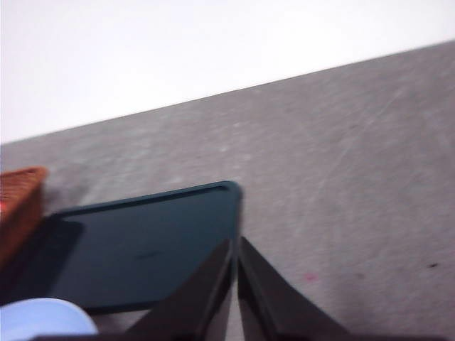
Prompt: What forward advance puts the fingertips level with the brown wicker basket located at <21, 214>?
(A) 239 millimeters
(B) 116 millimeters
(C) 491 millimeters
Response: A

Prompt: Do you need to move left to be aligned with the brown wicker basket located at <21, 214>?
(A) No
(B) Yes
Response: B

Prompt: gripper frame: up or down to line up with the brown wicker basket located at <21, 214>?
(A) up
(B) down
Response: B

